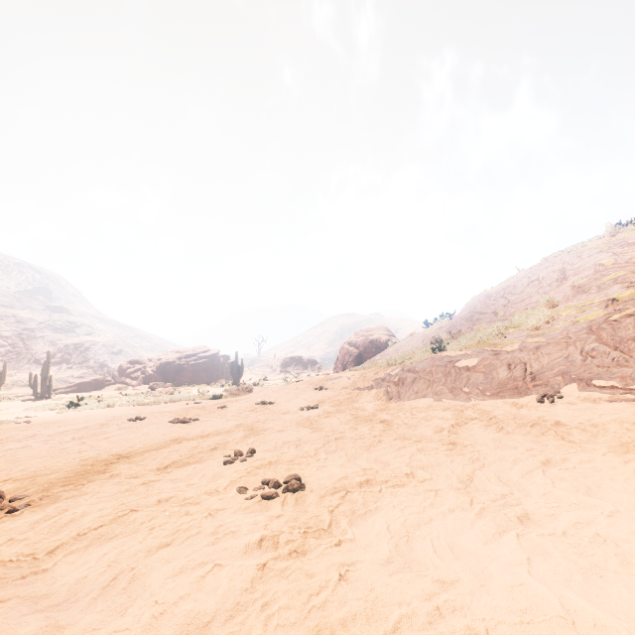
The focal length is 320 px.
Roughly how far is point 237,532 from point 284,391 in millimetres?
10496

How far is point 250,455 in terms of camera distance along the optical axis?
4.44 m

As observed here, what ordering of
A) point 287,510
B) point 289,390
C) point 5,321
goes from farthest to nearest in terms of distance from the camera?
point 5,321 > point 289,390 > point 287,510

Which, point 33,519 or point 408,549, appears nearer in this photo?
point 408,549

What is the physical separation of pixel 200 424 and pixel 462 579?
22.6 feet

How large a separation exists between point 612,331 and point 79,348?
255ft

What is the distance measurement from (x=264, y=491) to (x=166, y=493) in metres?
1.01

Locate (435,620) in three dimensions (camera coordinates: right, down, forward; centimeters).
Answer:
(55, 141, 148)

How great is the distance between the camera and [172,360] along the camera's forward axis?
1457 inches

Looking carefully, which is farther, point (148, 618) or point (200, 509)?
point (200, 509)

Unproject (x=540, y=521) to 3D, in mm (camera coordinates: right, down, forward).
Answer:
(1631, 1493, 2324)

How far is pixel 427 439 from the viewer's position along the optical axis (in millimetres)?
4855

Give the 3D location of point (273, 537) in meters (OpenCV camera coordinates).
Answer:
(-0.32, 1.57, 2.28)

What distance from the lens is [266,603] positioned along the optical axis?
1646 millimetres

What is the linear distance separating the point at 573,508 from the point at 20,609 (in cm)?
365

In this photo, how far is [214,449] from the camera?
16.5ft

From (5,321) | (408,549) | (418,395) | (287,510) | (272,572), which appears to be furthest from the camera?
(5,321)

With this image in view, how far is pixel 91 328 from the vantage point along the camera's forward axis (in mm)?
74938

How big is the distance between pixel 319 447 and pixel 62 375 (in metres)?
66.3

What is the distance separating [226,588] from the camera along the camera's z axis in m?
1.77

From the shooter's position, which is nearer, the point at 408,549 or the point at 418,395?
the point at 408,549

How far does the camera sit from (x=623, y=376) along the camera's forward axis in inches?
205

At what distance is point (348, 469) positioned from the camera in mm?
3697
